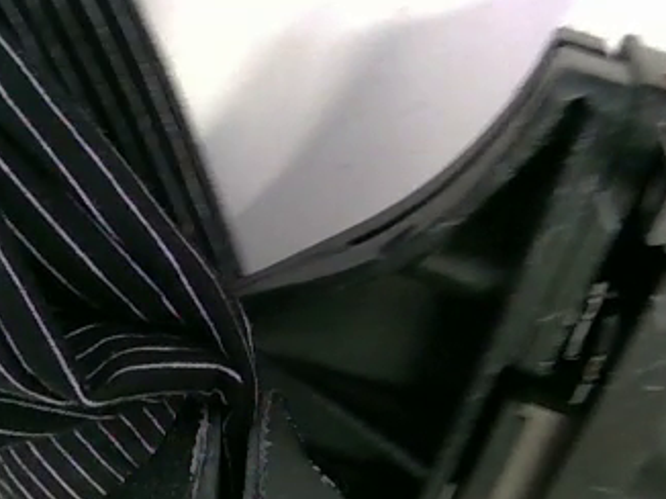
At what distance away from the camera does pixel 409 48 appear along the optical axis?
21.0 cm

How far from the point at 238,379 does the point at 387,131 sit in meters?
0.085

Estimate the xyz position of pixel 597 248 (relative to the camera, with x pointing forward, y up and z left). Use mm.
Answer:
(119, 0, -38)

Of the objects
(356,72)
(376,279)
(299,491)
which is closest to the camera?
(299,491)

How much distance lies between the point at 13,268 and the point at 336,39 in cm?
9.5

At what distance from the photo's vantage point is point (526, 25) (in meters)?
0.224

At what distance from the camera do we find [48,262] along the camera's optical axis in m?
0.163

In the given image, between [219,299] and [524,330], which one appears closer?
[524,330]

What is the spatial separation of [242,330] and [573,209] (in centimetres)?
7.3

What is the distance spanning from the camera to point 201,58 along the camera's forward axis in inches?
7.27

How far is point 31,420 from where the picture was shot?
0.158 metres

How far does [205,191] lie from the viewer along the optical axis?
0.631ft

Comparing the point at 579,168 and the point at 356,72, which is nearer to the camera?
the point at 579,168

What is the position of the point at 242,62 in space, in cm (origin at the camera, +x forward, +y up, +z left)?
(19.0, 4.3, 2.1)

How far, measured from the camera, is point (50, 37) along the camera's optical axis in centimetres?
16.1

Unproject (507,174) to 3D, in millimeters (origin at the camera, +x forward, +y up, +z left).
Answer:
(123, 11, -26)

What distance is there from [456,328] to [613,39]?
0.131 m

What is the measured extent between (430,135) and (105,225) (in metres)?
0.095

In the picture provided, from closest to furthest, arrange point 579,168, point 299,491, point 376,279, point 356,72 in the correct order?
point 299,491 → point 579,168 → point 376,279 → point 356,72

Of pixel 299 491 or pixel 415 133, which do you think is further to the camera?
pixel 415 133

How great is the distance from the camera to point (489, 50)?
0.728 feet

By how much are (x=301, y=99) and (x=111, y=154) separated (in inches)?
2.09

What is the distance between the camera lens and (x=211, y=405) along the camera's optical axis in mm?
131
